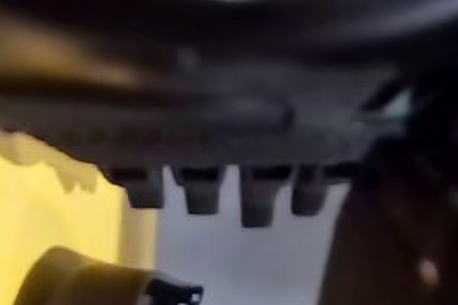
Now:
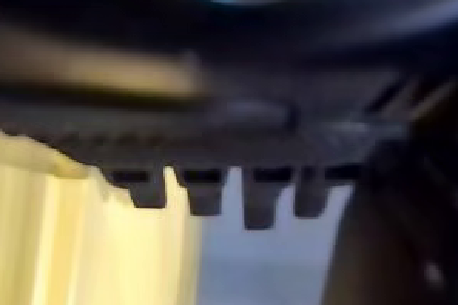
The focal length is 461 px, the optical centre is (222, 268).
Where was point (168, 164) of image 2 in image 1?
on the gripper
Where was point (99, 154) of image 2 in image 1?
on the gripper
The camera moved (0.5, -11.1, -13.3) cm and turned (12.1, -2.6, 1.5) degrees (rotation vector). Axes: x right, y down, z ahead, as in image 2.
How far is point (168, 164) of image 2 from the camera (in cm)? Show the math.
Match in image 1: it moves with the camera, so can't triangulate
Estimated depth: about 8.1 cm
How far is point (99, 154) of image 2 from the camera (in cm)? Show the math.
Match in image 1: it moves with the camera, so can't triangulate
Estimated depth: about 7.6 cm
